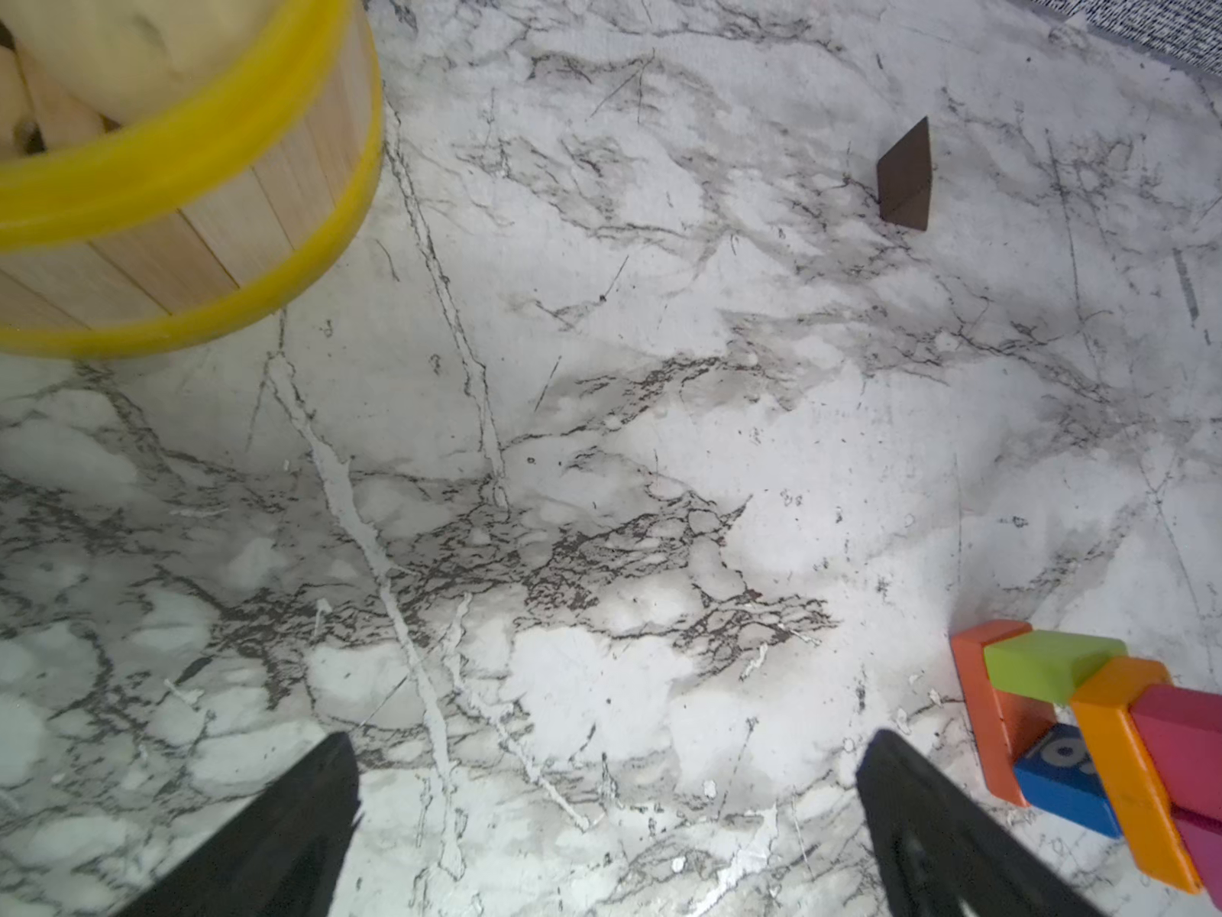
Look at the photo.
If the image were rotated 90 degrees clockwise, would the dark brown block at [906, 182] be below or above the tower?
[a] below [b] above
[b] above
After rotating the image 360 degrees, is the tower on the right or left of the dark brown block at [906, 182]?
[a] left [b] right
[b] right
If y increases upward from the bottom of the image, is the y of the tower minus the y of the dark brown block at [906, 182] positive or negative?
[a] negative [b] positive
[a] negative
